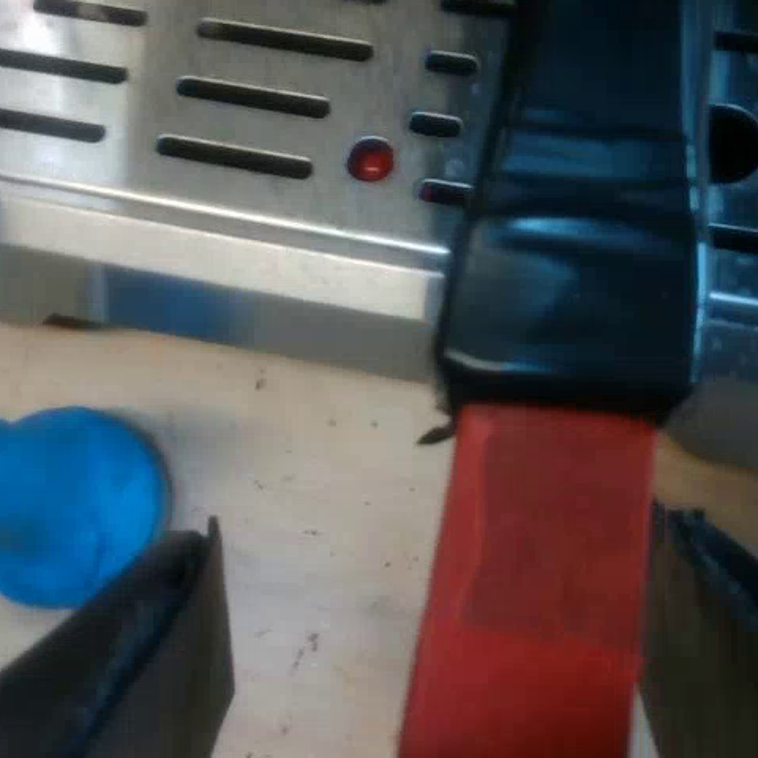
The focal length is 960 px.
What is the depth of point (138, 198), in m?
0.219
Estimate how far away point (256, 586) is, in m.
0.246
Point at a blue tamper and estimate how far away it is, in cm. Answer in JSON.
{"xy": [49, 498], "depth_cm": 21.5}
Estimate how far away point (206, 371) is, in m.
0.265
